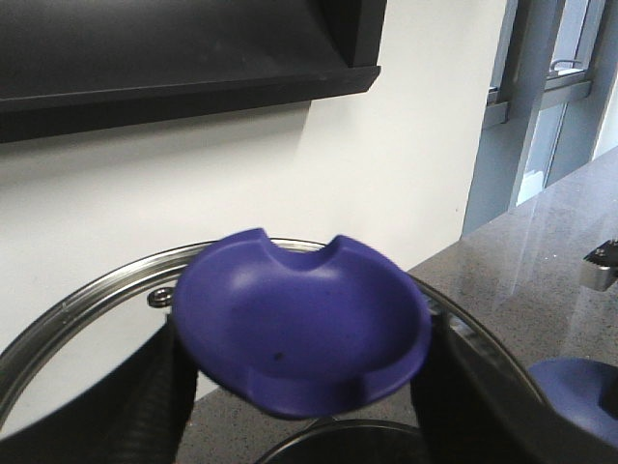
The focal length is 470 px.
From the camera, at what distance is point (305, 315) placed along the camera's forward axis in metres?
0.120

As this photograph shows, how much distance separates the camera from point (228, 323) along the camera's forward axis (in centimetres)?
11.2

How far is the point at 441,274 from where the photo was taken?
28.58 inches

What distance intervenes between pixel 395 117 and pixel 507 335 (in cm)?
30.6

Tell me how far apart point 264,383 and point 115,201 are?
0.291 meters

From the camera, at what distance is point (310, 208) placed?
0.514 meters

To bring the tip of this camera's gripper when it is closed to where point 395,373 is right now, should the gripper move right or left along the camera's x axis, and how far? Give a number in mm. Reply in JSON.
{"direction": "right", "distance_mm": 18}

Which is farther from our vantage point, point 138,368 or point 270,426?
point 270,426

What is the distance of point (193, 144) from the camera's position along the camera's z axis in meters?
0.384

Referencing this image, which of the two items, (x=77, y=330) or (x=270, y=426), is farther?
(x=270, y=426)

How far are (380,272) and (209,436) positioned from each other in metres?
0.395

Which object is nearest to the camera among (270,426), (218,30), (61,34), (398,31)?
(61,34)

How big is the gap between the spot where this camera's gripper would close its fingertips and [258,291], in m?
0.019

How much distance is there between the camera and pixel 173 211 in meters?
0.390

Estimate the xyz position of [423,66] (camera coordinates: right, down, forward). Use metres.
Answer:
(0.137, -0.176, 0.576)

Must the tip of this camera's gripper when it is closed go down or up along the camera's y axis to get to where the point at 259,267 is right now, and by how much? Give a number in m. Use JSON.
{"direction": "up", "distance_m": 0.018}

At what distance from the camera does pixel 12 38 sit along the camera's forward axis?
23.6cm

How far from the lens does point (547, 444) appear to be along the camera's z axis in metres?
0.066

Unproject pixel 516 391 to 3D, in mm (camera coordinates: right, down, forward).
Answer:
(35, 30, 81)

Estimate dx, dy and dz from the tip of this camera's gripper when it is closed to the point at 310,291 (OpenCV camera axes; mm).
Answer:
(1, -12, 10)

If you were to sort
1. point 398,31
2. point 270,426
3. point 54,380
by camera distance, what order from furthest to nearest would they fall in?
1. point 398,31
2. point 270,426
3. point 54,380

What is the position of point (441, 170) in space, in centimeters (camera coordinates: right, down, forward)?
(19.5, -6.2, 70.2)

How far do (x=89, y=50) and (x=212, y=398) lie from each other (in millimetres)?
364

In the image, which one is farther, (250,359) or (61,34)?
(61,34)

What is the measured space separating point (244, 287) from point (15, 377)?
0.078 meters

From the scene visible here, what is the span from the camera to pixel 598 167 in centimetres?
124.0

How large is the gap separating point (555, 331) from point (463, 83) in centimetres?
34.7
